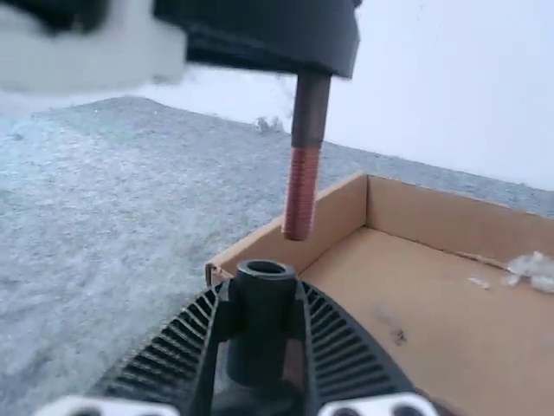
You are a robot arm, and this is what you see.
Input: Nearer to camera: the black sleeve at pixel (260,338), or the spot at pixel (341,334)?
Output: the spot at pixel (341,334)
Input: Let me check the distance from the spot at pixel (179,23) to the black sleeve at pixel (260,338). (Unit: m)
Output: around 0.087 m
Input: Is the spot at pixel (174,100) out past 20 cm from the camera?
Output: yes
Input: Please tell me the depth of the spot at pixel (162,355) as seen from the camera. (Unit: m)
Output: around 0.086 m
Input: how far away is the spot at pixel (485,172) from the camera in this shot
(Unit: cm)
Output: around 37.6 cm
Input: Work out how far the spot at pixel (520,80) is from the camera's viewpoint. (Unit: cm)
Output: around 33.2 cm
